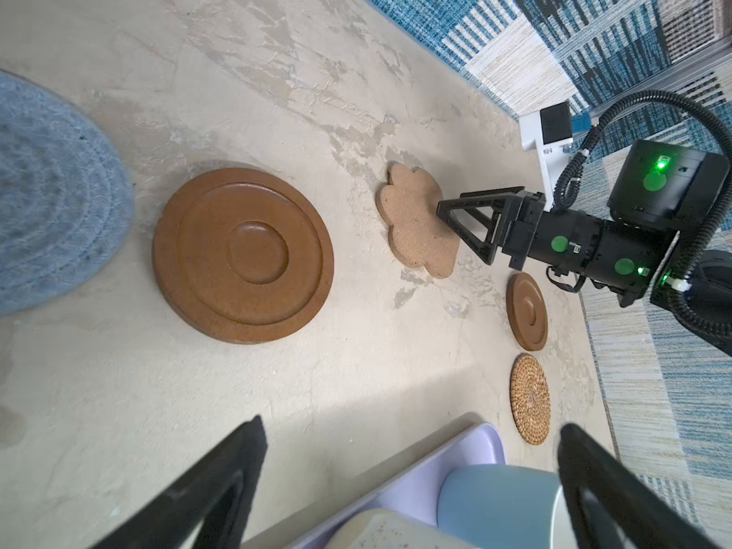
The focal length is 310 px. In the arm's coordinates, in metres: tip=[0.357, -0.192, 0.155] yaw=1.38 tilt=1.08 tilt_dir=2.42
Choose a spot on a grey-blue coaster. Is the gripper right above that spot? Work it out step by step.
Grey-blue coaster: pixel (59, 187)
Where the gripper would land: (249, 425)
Gap right in the image ≈ -0.110 m
Gap up in the image ≈ 0.101 m
Image right, in the arm's axes = (cos(yaw), sin(yaw)) = (cos(1.38), sin(1.38)) = (0.190, 0.982)
Image up, in the arm's axes = (-sin(yaw), cos(yaw)) = (-0.982, 0.190)
Move = gap right × image right + gap up × image up = -0.110 × (0.190, 0.982) + 0.101 × (-0.982, 0.190) = (-0.120, -0.089) m
Goal = tip + move = (0.357, -0.192) + (-0.120, -0.089) = (0.237, -0.281) m
Length of the move = √((-0.120)² + (-0.089)²) = 0.149 m
Lined up (within 0.02 m)? 0.149 ≥ 0.02, so no
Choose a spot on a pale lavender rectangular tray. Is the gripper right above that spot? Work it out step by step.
Pale lavender rectangular tray: pixel (407, 494)
Where the gripper would land: (249, 425)
Gap right in the image ≈ 0.129 m
Gap up in the image ≈ -0.052 m
Image right, in the arm's axes = (cos(yaw), sin(yaw)) = (cos(1.38), sin(1.38)) = (0.190, 0.982)
Image up, in the arm's axes = (-sin(yaw), cos(yaw)) = (-0.982, 0.190)
Move = gap right × image right + gap up × image up = 0.129 × (0.190, 0.982) + (-0.052) × (-0.982, 0.190) = (0.076, 0.117) m
Goal = tip + move = (0.357, -0.192) + (0.076, 0.117) = (0.433, -0.075) m
Length of the move = √(0.076² + 0.117²) = 0.140 m
Lined up (within 0.02 m)? 0.140 ≥ 0.02, so no
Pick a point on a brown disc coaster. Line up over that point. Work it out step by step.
Brown disc coaster: pixel (242, 248)
Where the gripper would land: (249, 425)
Gap right in the image ≈ -0.026 m
Gap up in the image ≈ 0.099 m
Image right, in the arm's axes = (cos(yaw), sin(yaw)) = (cos(1.38), sin(1.38)) = (0.190, 0.982)
Image up, in the arm's axes = (-sin(yaw), cos(yaw)) = (-0.982, 0.190)
Move = gap right × image right + gap up × image up = -0.026 × (0.190, 0.982) + 0.099 × (-0.982, 0.190) = (-0.102, -0.007) m
Goal = tip + move = (0.357, -0.192) + (-0.102, -0.007) = (0.255, -0.199) m
Length of the move = √((-0.102)² + (-0.007)²) = 0.102 m
Lined up already (within 0.02 m)? 0.102 ≥ 0.02, so no
